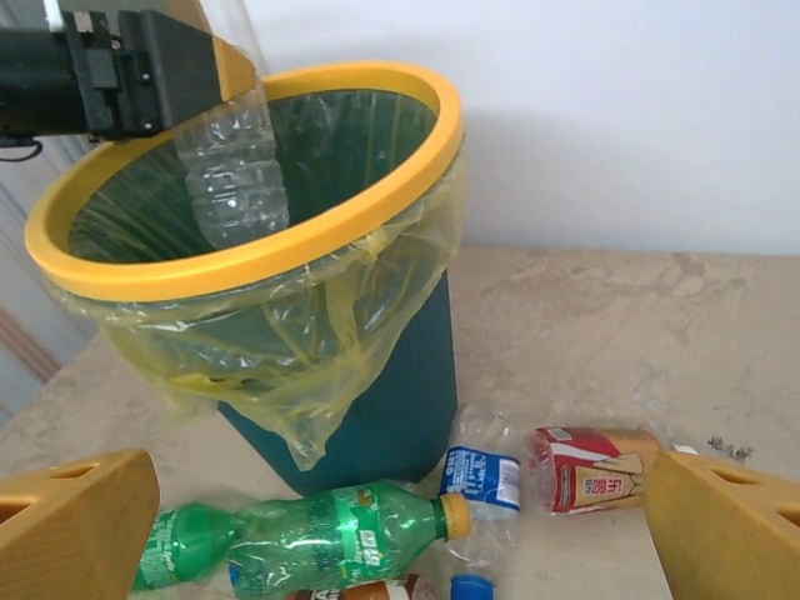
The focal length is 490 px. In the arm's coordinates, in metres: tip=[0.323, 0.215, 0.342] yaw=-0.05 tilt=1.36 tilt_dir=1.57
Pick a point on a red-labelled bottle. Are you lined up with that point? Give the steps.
Red-labelled bottle: at (588, 469)
Where the gripper would land if it went straight down: below the picture
Gap right in the picture ≈ 0.083 m
Gap up in the picture ≈ 0.149 m
Picture right, in the arm's axes = (cos(yaw), sin(yaw)) = (cos(-0.05), sin(-0.05)) = (0.999, -0.050)
Picture up, in the arm's axes = (-sin(yaw), cos(yaw)) = (0.050, 0.999)
Move = gap right × picture right + gap up × picture up = 0.083 × (0.999, -0.050) + 0.149 × (0.050, 0.999) = (0.090, 0.145) m
Target = tip + move = (0.323, 0.215) + (0.090, 0.145) = (0.413, 0.360) m
Distance to move = √(0.090² + 0.145²) = 0.171 m
Lined up (within 0.02 m)? 0.171 ≥ 0.02, so no
